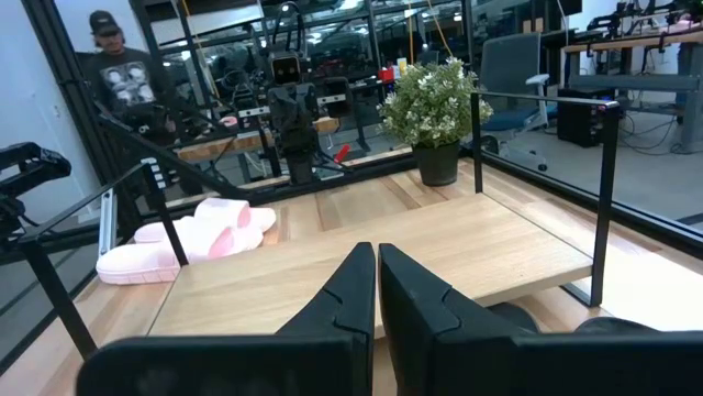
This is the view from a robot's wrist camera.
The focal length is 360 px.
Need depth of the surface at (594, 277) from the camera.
30.8 cm.

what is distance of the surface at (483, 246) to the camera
36.3 cm.

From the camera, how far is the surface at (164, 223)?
42.1 cm.

